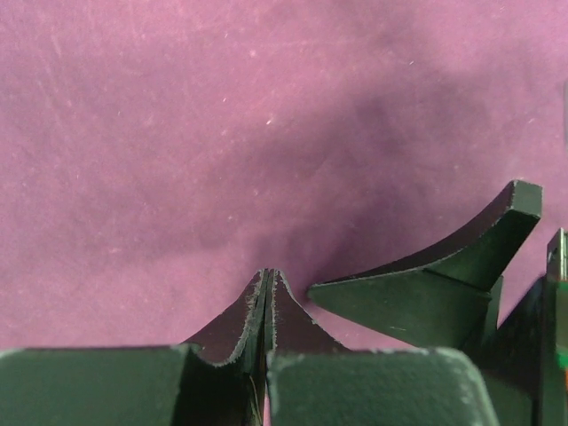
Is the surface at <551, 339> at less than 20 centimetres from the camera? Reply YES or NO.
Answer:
YES
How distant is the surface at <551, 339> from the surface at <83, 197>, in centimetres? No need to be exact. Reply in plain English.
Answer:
The straight-line distance between the surface at <83, 197> and the surface at <551, 339> is 18 centimetres.
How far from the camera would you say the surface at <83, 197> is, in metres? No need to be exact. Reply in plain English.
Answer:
Looking through the camera, the surface at <83, 197> is about 0.16 metres away.
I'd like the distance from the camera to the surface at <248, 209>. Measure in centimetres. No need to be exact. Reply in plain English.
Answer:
The z-distance from the camera to the surface at <248, 209> is 18 centimetres.
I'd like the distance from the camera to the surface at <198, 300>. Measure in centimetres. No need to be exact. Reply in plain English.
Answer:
From the viewpoint of this photo, the surface at <198, 300> is 19 centimetres away.
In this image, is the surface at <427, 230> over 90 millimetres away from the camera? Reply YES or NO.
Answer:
YES
